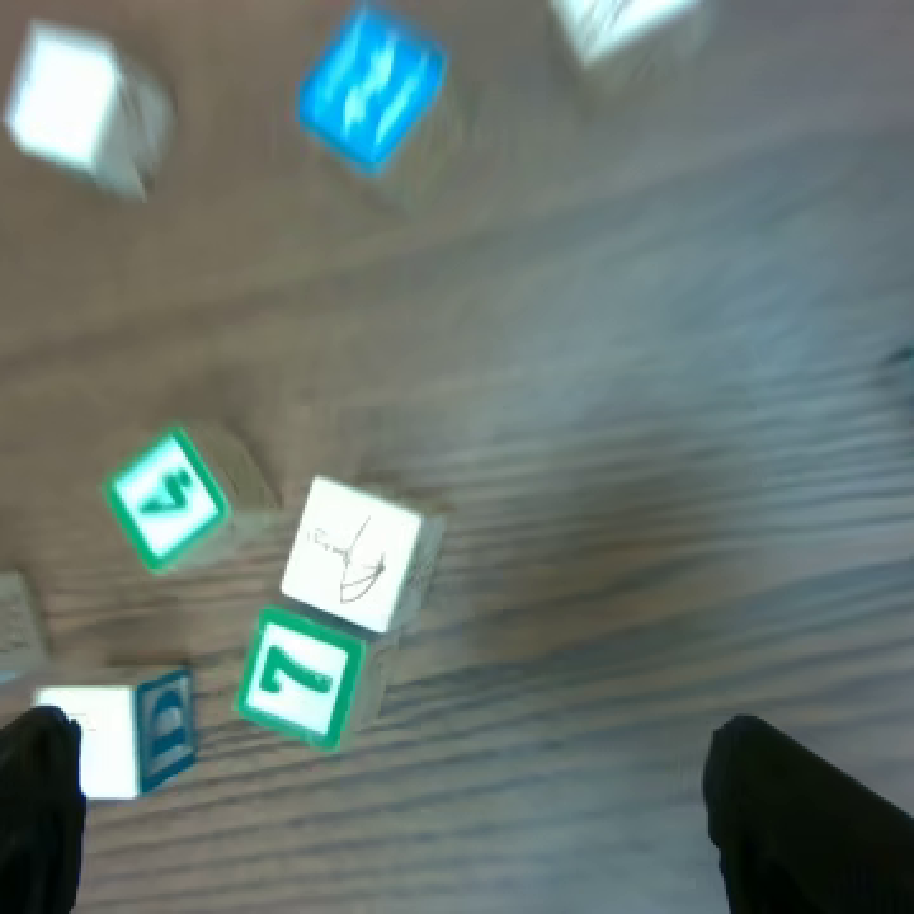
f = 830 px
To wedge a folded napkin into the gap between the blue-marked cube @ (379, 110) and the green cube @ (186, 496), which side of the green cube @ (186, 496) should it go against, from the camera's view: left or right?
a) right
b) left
a)
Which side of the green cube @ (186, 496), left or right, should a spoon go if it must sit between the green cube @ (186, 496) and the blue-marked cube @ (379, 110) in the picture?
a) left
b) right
b)
